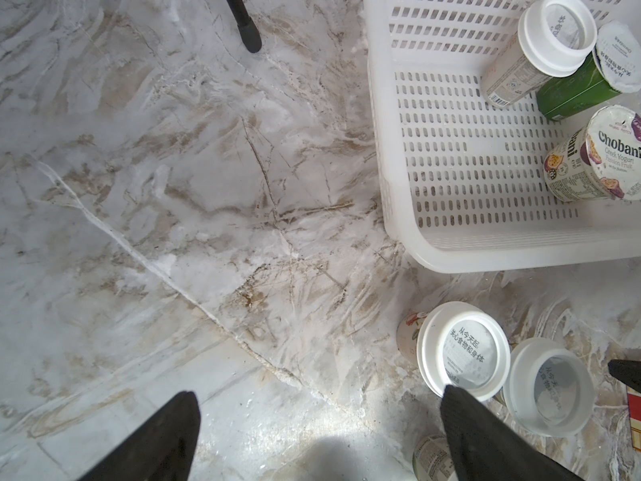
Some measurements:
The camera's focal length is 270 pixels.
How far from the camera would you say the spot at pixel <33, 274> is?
22.1 centimetres
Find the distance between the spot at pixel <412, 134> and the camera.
29.3 centimetres
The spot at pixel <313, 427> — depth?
24.1 centimetres
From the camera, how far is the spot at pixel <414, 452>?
25.3 centimetres
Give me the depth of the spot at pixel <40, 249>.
22.4 centimetres
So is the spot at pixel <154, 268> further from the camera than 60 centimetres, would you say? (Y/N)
N
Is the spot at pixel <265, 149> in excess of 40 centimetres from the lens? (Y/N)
N
